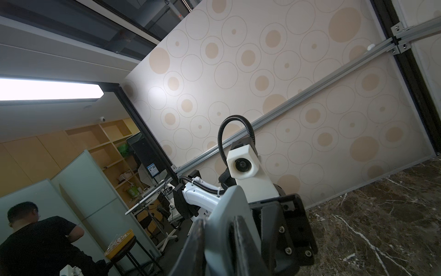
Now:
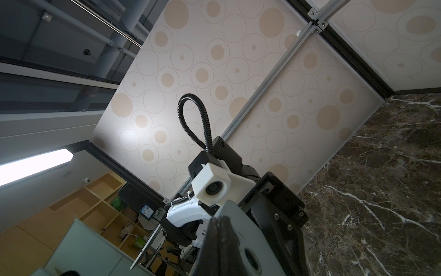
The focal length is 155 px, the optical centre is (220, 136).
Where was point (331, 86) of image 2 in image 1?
[382, 118]
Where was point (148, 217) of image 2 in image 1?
[152, 175]
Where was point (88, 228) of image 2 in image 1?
[94, 162]
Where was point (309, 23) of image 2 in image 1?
[388, 39]
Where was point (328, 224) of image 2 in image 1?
[328, 254]
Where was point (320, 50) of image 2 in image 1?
[387, 74]
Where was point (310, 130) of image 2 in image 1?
[339, 155]
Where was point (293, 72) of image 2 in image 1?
[346, 88]
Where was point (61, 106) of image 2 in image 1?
[97, 41]
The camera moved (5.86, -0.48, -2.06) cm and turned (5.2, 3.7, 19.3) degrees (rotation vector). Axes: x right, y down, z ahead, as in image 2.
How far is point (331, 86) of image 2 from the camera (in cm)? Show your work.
Match in image 1: (382, 118)
Lens distortion: small
Corrected for the turn = (382, 118) rotated by (-5.2, -3.7, -19.3) degrees = (348, 86)
Disparity in x = 348 - 331 = 17 px
Pixels from centre = 348 - 220 = 128 px
Depth = (focal length * move right - pixels from centre * move ahead) / disparity = (155 * 5.86 - 128 * (-2.06)) / 17 = (908.3 - (-263.68)) / 17 = 1171.98 / 17 = 68.9 cm
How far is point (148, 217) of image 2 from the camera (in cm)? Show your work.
Match in image 1: (152, 175)
Lens distortion: small, but non-square pixels can throw off triangulation
Estimated depth ≈ 90.0 cm
